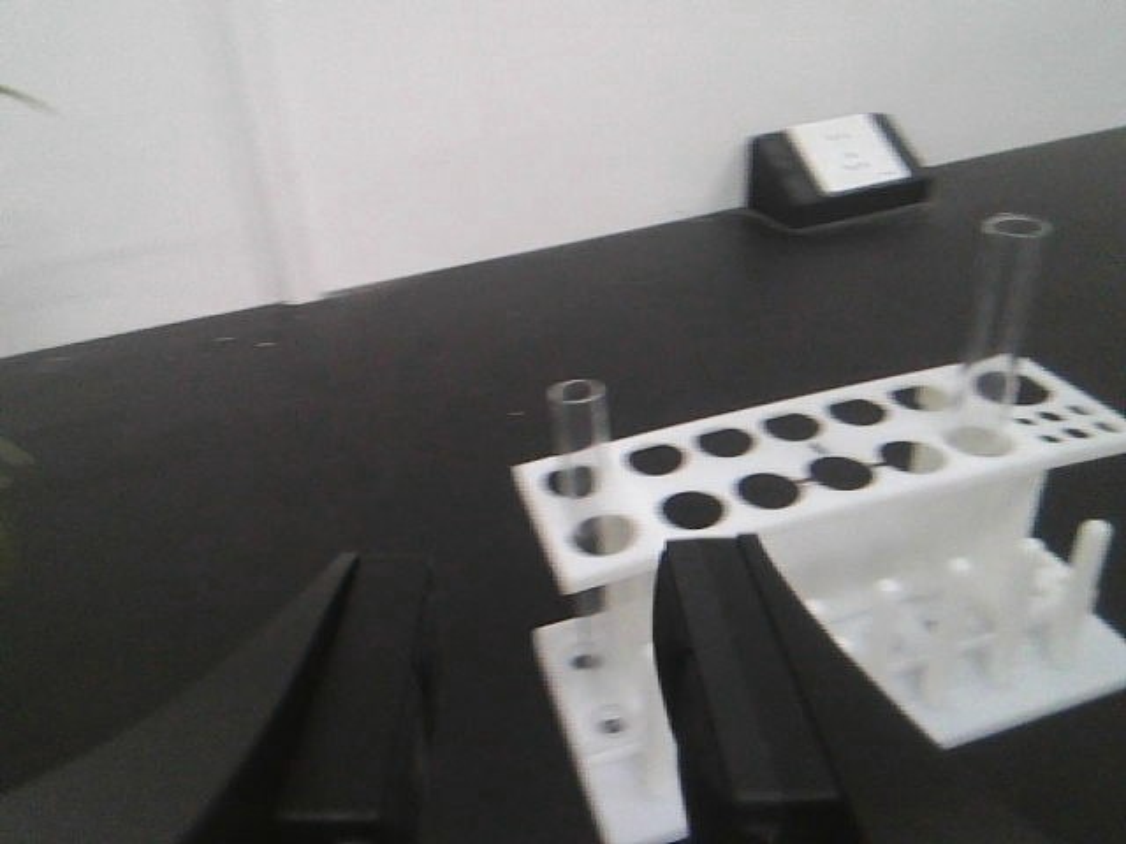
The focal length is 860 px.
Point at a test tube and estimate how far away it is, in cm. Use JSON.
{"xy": [1010, 241], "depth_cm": 27.8}
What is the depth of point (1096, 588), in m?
0.38
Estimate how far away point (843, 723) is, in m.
0.08
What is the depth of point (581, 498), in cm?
31.4
